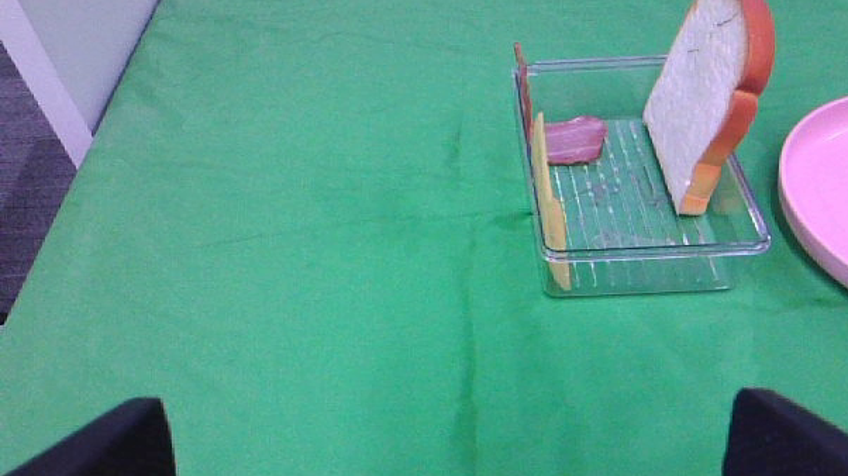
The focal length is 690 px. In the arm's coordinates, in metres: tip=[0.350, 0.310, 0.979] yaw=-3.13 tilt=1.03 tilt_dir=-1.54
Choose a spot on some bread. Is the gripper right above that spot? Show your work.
Bread: at (702, 100)
Where the gripper would land: below the image
Error right in the image ≈ 0.161 m
Error up in the image ≈ 0.304 m
Image right, in the arm's axes = (cos(yaw), sin(yaw)) = (cos(-3.13), sin(-3.13)) = (-1.000, -0.012)
Image up, in the arm's axes = (-sin(yaw), cos(yaw)) = (0.012, -1.000)
Move = error right × image right + error up × image up = 0.161 × (-1.000, -0.012) + 0.304 × (0.012, -1.000) = (-0.157, -0.306) m
Target = tip + move = (0.350, 0.310) + (-0.157, -0.306) = (0.193, 0.004) m
Length of the move = √((-0.157)² + (-0.306)²) = 0.344 m
Lined up (within 0.02 m)? 0.344 ≥ 0.02, so no
